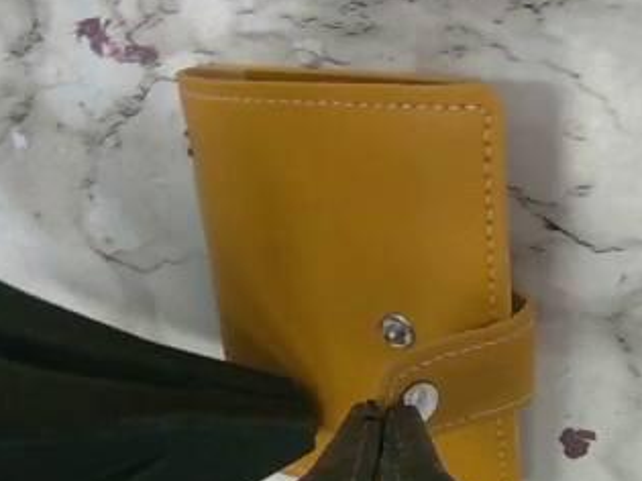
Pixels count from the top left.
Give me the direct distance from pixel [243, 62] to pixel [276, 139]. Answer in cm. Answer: 2.8 centimetres
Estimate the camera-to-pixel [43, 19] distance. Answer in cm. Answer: 21.6 centimetres
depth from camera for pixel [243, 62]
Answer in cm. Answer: 18.8 centimetres
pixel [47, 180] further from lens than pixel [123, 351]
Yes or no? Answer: yes
